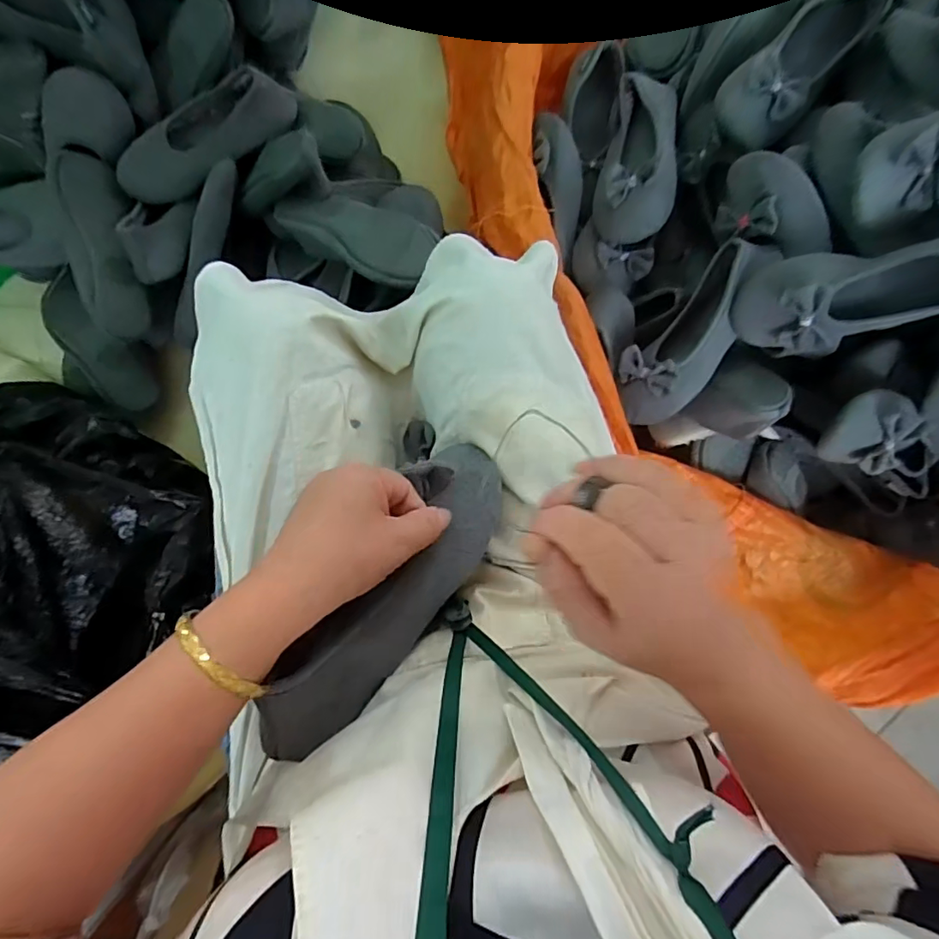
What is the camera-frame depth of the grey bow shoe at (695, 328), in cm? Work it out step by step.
Edge pixels: (777, 253), (625, 414)
True span across the line of sight ≈ 25.7 cm
Span in the image = √((777 - 625)² + (414 - 253)²) = 221 px
Focal length ≈ 530 px
Distance = focal length · true span / span in the image = 530 · 25.7 / 221 = 61.6 cm
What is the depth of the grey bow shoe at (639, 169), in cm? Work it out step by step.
Edge pixels: (662, 83), (622, 245)
True span across the line of sight ≈ 21.0 cm
Span in the image = √((662 - 622)² + (245 - 83)²) = 167 px
Distance = focal length · true span / span in the image = 530 · 21.0 / 167 = 66.6 cm
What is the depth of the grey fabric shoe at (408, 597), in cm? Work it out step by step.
Edge pixels: (485, 452), (282, 762)
True span across the line of sight ≈ 24.6 cm
Span in the image = √((485 - 282)² + (762 - 452)²) = 371 px
Distance = focal length · true span / span in the image = 530 · 24.6 / 371 = 35.1 cm
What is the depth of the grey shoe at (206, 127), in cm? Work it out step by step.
Edge pixels: (126, 193), (283, 86)
True span across the line of sight ≈ 24.5 cm
Span in the image = √((283 - 126)² + (193 - 86)²) = 190 px
Distance = focal length · true span / span in the image = 530 · 24.5 / 190 = 68.3 cm
